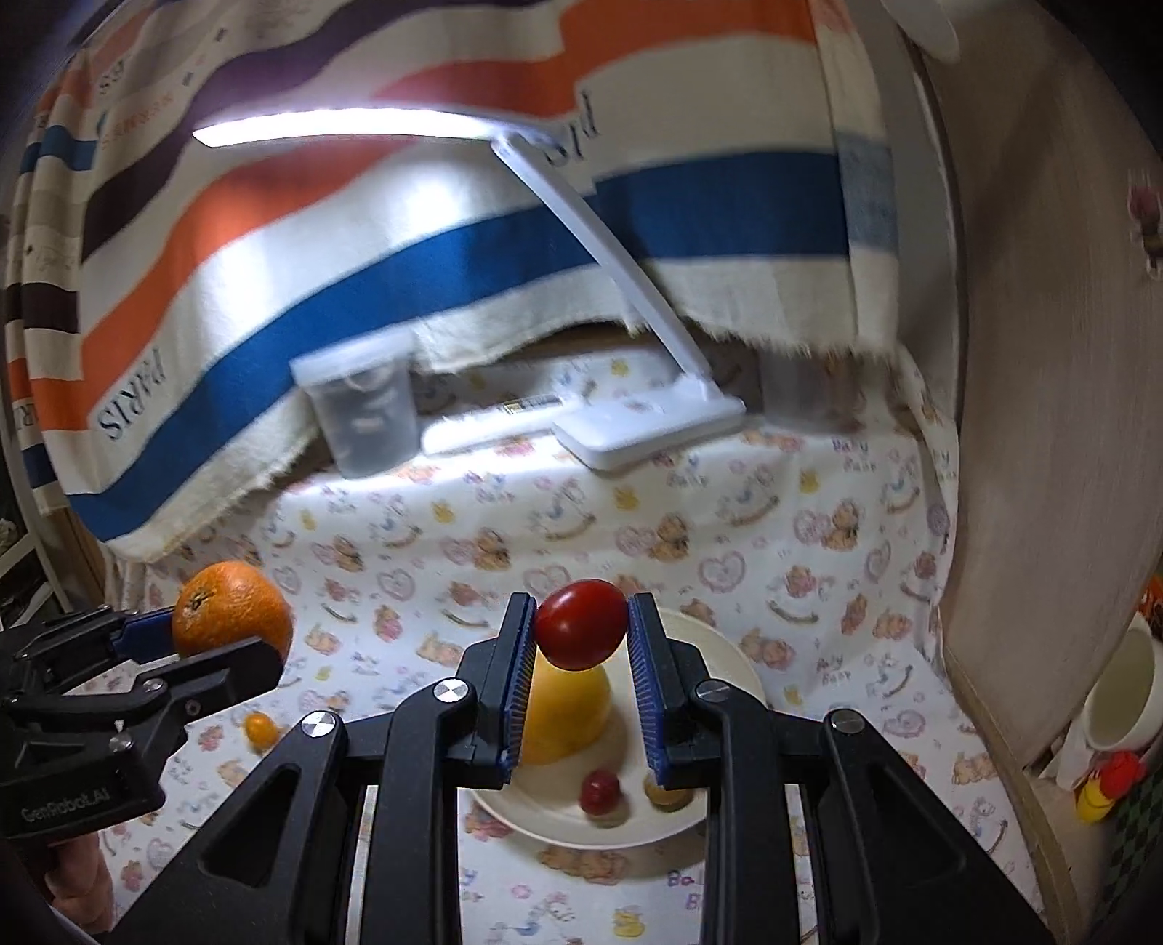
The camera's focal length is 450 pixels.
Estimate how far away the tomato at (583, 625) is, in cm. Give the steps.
True size ≈ 2.3 cm
Edge pixels: (563, 587), (603, 662)
Size in the image = √((603 - 563)² + (662 - 587)²) = 85 px
Distance from the camera = focal length · true size / size in the image = 450 · 2.3 / 85 = 12.2 cm
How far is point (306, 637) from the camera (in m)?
0.36
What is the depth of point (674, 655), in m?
0.10
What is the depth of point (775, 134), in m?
0.16
